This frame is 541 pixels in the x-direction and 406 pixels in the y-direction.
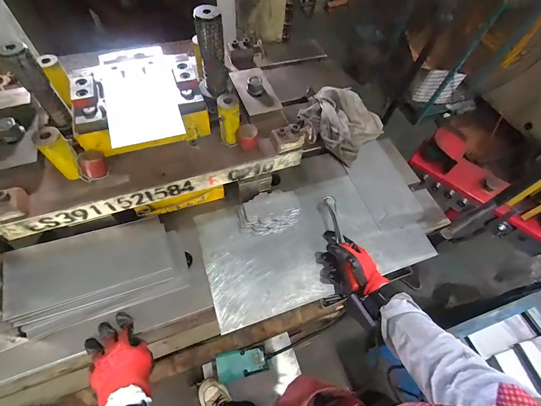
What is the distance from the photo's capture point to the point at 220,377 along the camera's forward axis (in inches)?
43.39

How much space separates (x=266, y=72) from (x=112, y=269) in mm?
729

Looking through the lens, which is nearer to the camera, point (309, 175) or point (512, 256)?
point (309, 175)

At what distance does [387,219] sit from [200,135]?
47.2cm

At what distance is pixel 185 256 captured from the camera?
23.49 inches

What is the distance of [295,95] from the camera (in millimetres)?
906

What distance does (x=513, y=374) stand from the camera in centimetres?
118.0

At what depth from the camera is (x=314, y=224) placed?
25.73 inches

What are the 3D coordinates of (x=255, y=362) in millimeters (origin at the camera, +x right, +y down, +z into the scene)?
(-62, 659, 1165)

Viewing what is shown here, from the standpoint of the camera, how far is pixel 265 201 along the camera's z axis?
627 millimetres

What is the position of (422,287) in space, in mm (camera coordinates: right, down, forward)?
(885, 491, 1650)

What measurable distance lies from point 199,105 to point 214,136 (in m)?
0.07

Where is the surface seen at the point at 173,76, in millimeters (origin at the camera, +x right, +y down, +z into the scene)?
(-191, -250, 557)

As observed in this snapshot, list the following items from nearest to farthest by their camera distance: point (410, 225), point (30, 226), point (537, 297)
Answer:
1. point (30, 226)
2. point (410, 225)
3. point (537, 297)

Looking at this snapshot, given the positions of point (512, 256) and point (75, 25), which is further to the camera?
point (75, 25)

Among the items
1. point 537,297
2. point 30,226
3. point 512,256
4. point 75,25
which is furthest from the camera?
point 75,25

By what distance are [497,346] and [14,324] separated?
5.421 ft

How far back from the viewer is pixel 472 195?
108.7cm

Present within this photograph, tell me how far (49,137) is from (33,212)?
13.1 centimetres

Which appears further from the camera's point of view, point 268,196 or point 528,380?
point 528,380

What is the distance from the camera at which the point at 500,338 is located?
4.008ft

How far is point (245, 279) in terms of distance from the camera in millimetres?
584

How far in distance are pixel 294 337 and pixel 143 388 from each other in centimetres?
102.3
